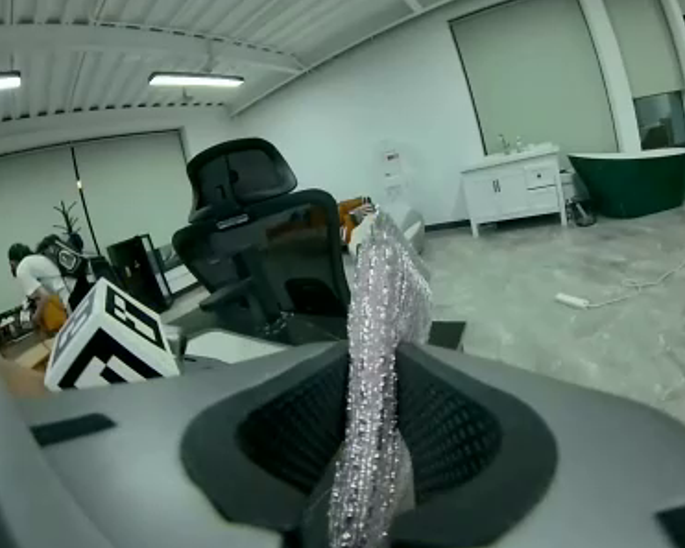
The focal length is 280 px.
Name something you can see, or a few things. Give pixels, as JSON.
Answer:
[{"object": "silvery mesh scrubber", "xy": [373, 369]}]

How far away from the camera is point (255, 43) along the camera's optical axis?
252.4 centimetres

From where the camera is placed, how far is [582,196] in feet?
7.003

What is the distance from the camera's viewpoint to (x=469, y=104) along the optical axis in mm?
2485

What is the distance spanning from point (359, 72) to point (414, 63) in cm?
75.9

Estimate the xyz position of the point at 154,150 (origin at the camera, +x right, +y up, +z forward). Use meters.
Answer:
(-2.957, 1.726, 3.652)

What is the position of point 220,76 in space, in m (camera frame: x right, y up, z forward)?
(-1.500, 2.184, 2.619)

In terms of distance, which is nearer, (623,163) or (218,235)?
(218,235)

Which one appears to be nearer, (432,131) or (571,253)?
(571,253)

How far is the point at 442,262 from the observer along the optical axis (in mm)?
2434

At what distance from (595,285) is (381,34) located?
11.447 ft

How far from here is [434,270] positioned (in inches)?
93.14

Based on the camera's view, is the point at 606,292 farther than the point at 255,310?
Yes

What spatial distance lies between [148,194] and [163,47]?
2.366 meters

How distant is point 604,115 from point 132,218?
6164mm

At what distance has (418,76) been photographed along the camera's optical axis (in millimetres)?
2624

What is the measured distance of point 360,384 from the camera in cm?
11.2

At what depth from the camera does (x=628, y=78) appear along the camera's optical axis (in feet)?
4.951
